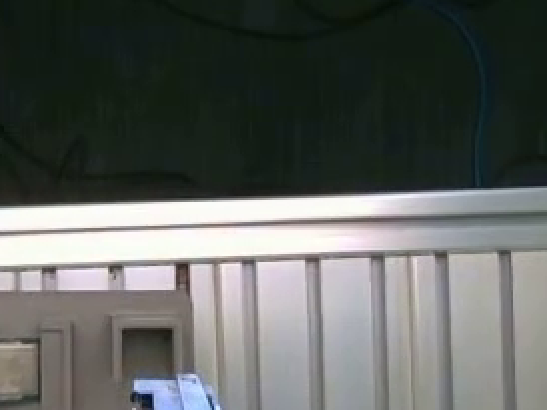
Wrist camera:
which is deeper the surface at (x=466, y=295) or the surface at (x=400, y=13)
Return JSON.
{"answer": "surface at (x=400, y=13)"}
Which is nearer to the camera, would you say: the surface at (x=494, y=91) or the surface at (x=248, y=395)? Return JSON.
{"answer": "surface at (x=248, y=395)"}
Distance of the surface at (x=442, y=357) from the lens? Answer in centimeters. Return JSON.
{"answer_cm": 50.2}
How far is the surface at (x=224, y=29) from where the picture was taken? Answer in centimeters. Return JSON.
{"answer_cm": 135.0}
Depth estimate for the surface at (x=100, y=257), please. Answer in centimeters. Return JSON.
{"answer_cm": 46.5}
